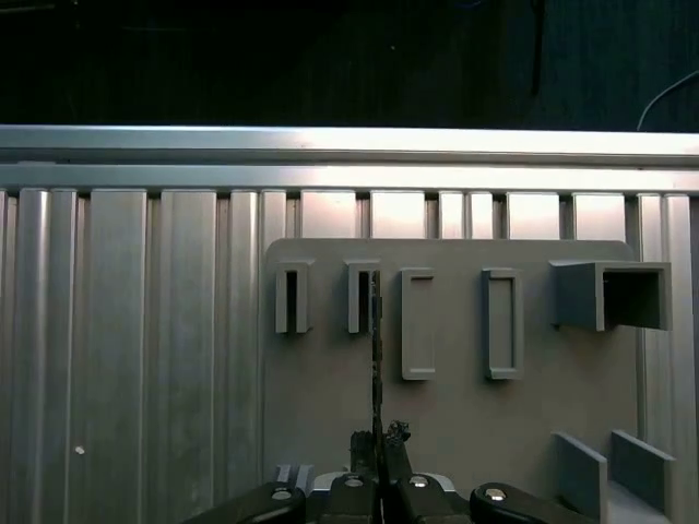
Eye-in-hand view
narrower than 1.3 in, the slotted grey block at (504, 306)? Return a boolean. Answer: True
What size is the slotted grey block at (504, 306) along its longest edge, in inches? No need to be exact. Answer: About 2 in
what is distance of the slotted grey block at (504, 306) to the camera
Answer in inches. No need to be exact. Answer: About 9 in
